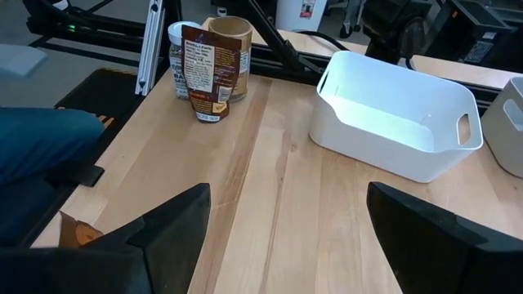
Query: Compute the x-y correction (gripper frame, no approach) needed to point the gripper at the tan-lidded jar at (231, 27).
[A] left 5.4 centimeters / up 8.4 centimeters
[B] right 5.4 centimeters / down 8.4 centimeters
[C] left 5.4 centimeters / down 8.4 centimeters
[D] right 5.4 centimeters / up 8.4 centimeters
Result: A
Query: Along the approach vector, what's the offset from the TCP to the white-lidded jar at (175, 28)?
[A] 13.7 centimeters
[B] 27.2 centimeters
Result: B
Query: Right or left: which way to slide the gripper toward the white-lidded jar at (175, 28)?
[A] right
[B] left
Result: B
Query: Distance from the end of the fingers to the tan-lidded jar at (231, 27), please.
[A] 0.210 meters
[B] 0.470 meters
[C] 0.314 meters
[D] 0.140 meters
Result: C
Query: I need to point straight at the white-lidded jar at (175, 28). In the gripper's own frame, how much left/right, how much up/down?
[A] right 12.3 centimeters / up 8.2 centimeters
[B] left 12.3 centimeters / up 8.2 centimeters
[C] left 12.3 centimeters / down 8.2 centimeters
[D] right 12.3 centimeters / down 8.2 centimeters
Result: B
